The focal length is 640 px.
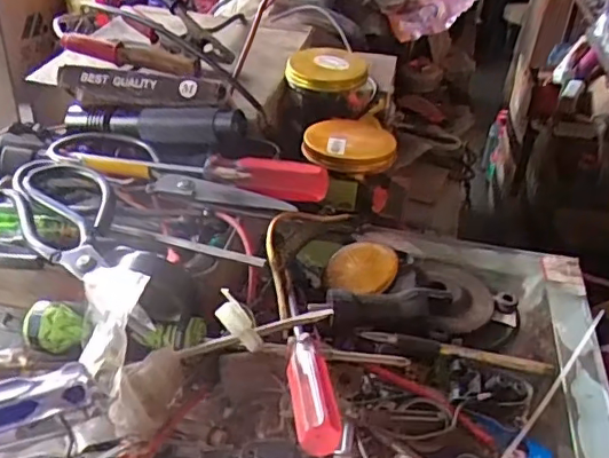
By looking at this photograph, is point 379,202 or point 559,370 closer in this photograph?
point 559,370

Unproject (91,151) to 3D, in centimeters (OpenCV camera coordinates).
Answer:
(-17.3, -6.3, 51.9)

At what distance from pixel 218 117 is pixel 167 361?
0.221m

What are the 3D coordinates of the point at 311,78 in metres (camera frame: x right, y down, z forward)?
(0.007, -0.149, 0.632)

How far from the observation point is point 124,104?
533mm

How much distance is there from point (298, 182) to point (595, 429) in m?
0.257

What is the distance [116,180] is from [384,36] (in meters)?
0.688

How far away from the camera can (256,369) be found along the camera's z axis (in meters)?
0.376

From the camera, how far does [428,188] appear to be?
858 mm

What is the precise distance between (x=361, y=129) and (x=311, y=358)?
0.309m

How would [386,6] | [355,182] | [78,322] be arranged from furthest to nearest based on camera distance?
[386,6] > [355,182] > [78,322]

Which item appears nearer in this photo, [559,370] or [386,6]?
[559,370]

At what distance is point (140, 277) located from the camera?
0.351 metres

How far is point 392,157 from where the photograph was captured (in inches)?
22.38

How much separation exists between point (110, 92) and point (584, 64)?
8.350ft

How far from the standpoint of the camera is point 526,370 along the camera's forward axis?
0.428 m

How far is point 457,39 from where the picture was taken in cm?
130.1

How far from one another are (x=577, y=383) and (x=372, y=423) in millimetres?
168

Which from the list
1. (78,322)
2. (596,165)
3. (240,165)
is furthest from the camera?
(596,165)

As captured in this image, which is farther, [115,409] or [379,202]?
[379,202]

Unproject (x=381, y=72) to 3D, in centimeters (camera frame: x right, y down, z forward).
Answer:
(9.0, -18.1, 74.1)

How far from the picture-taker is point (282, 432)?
36.3 cm

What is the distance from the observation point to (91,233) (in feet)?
1.332
